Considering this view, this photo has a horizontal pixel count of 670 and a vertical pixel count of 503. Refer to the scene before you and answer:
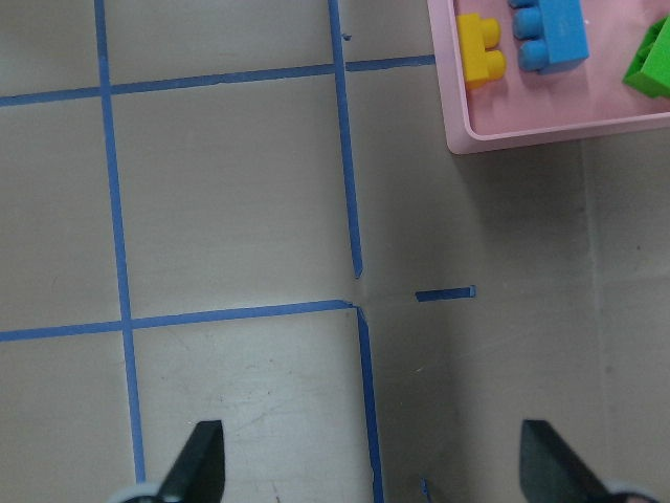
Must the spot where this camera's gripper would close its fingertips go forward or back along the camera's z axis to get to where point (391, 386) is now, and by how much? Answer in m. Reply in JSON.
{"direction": "forward", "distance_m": 0.333}

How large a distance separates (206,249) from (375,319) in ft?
0.608

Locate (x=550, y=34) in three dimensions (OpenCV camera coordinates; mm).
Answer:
(200, -206, 455)

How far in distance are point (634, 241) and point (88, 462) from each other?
0.600 m

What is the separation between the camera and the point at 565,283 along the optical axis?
0.492 metres

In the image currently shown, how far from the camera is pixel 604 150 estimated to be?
1.615 feet

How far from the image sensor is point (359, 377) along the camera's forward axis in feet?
1.618

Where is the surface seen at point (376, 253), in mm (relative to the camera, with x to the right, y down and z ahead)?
(39, -1, 493)

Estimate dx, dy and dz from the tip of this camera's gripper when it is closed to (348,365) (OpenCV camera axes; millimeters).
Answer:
(-2, 56, 333)

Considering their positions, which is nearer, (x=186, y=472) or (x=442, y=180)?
(x=186, y=472)

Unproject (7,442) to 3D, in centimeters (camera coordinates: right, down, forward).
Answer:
(-33.9, 19.4, 49.5)

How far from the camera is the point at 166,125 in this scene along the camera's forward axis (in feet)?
1.625

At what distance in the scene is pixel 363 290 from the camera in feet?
1.619

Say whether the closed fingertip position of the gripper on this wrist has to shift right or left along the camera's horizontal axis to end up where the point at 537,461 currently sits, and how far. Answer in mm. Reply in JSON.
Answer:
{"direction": "right", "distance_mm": 42}

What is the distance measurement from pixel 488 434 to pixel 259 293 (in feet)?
0.895

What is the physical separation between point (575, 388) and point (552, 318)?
75 millimetres

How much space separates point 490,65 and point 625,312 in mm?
282

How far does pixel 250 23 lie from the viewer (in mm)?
495

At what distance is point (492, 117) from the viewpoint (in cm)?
49.0

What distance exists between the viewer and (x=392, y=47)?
0.494m

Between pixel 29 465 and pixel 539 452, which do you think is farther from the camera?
pixel 29 465

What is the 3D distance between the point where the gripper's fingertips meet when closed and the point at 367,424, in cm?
35.3

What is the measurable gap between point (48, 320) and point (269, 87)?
12.89 inches

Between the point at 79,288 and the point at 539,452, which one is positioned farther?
the point at 79,288

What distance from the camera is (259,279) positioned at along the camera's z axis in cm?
49.4
